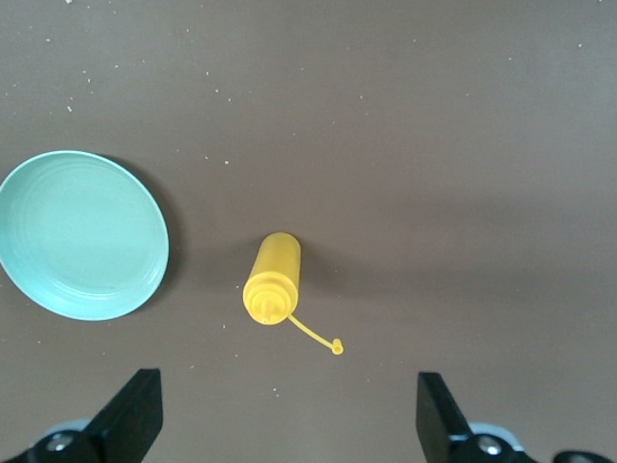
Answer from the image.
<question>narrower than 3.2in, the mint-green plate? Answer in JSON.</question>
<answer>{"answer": false}</answer>
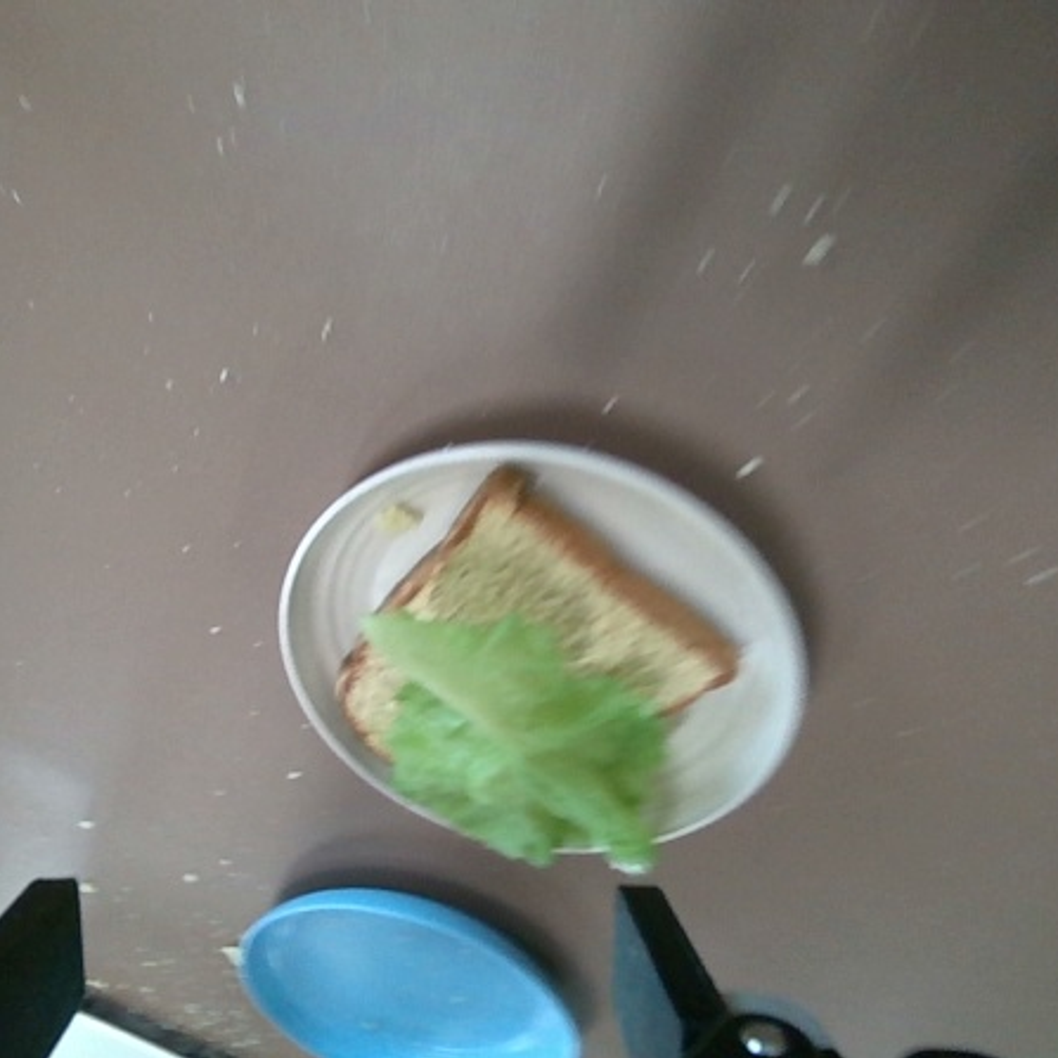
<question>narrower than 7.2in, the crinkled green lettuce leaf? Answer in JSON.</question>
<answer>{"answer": true}</answer>
